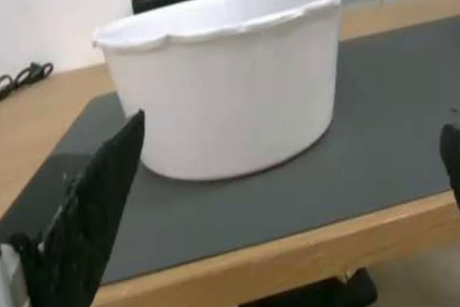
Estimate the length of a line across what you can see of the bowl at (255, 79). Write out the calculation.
Real size ≈ 18.2 cm
Edge pixels: (122, 109), (337, 61)
Apparent size = √((337 - 122)² + (109 - 61)²) = 220 px
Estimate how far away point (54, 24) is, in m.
0.792
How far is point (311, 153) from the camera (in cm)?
33.0
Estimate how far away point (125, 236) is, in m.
0.273
